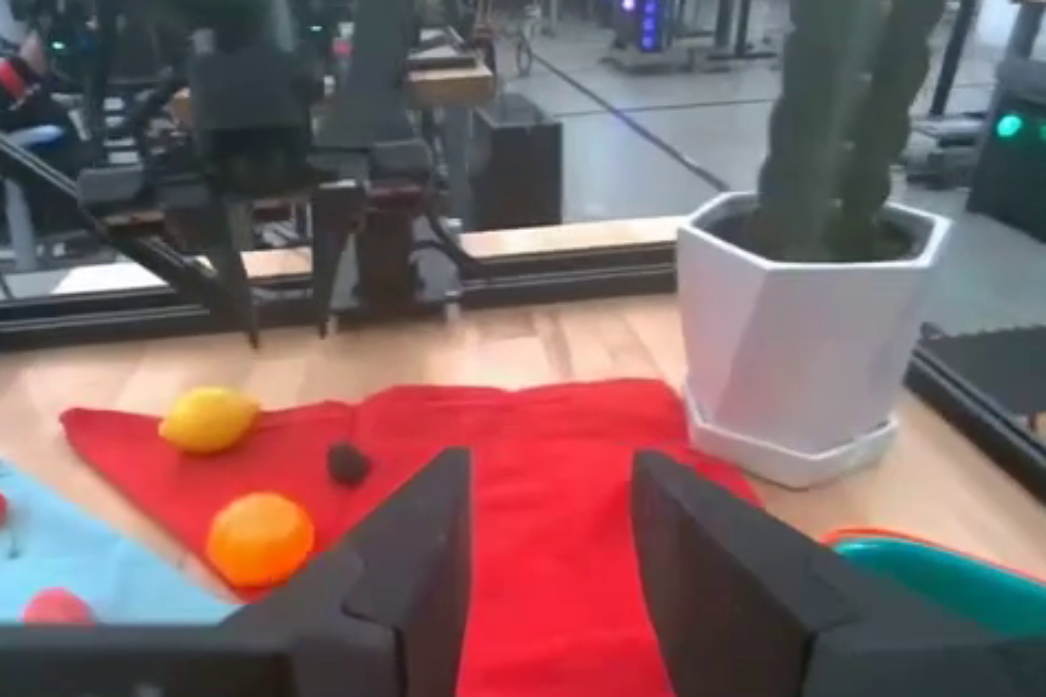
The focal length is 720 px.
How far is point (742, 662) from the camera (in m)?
0.07
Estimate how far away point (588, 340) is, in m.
0.58
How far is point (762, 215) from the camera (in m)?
0.39
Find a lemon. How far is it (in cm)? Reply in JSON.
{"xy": [206, 424], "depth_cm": 45.5}
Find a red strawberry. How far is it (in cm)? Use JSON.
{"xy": [69, 605], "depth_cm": 33.8}
